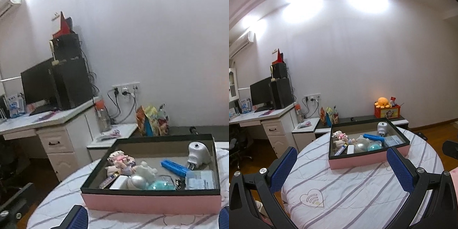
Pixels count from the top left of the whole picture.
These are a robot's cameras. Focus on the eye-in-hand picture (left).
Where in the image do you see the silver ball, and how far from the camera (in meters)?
(138, 182), 0.382 meters

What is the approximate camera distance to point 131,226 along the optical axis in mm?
315

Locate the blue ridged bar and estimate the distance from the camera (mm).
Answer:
(174, 167), 436 mm

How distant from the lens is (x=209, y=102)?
1.352 meters

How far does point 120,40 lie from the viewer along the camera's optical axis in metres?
1.509

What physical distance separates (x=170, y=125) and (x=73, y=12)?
135.2 cm

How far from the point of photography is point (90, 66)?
1.698 meters

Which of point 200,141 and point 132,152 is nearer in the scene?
point 200,141

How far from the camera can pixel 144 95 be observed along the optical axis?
1.567 metres

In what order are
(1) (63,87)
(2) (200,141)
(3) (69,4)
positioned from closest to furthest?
1. (2) (200,141)
2. (1) (63,87)
3. (3) (69,4)

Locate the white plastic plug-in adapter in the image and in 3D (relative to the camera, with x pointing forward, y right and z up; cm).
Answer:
[199,155], at (41.9, 19.7, -9.2)

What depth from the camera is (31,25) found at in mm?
1846

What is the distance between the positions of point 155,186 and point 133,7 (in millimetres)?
1426

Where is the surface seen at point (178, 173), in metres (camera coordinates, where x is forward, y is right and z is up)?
(0.417, 0.146, -0.135)

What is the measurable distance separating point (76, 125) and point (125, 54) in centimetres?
66.6

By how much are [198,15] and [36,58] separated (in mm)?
1594

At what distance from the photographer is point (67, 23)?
1.477 m

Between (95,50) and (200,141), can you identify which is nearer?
(200,141)

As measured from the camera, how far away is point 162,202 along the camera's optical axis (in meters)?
0.317

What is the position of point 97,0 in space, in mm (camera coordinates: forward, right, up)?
(1474, -187, 988)
